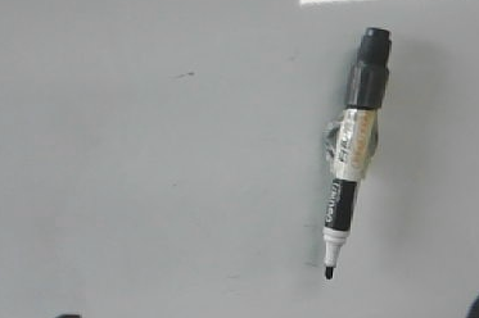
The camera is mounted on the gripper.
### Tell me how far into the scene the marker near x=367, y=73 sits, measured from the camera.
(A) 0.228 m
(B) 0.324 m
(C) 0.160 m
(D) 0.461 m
B

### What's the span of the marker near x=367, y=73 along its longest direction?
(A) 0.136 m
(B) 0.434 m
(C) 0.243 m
A

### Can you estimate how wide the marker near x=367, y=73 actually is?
0.019 m

